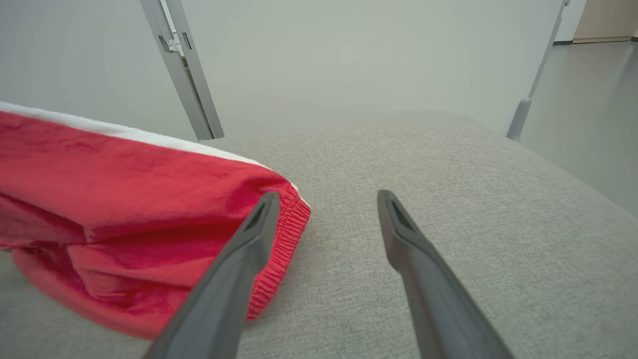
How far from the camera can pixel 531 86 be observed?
0.750 meters

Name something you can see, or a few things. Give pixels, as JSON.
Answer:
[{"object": "hem", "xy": [279, 239]}]

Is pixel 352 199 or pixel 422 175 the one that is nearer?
pixel 352 199

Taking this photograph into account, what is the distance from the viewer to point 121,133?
154 mm

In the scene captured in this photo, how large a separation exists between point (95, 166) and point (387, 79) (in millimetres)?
679

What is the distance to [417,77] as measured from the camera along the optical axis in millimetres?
686

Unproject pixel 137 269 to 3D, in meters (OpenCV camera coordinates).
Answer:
(-0.107, 0.053, 0.141)

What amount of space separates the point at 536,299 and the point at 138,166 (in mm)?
268

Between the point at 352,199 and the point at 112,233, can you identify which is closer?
the point at 112,233

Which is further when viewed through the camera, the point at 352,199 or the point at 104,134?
the point at 352,199

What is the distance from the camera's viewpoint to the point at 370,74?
0.662 meters

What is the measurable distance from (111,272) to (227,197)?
7.8 centimetres

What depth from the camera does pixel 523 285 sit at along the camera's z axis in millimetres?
163

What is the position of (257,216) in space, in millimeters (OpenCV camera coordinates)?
(-23, 14, 92)

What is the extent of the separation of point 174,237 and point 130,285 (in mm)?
38

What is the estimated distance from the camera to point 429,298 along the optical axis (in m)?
0.064

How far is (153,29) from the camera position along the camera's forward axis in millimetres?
532

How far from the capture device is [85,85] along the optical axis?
56.9cm
